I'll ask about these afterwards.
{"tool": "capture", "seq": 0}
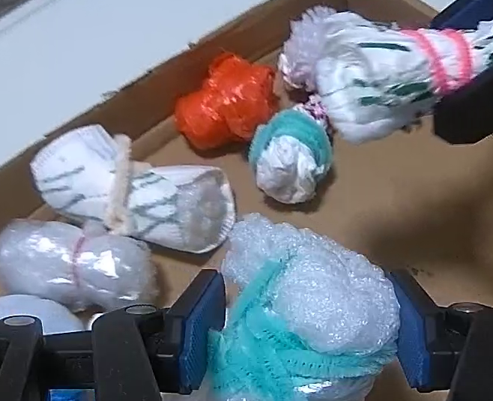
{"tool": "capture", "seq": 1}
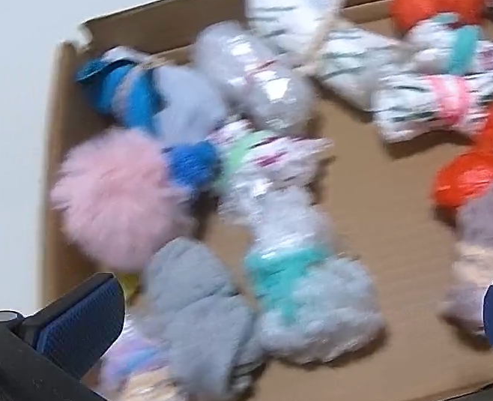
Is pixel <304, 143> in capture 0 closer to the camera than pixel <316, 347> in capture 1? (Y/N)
N

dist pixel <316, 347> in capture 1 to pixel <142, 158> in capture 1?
11.3 cm

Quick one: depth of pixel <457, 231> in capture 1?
24.4 cm

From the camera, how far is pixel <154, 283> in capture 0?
23.4 cm

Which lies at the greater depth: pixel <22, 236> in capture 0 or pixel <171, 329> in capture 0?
Pixel <22, 236> in capture 0

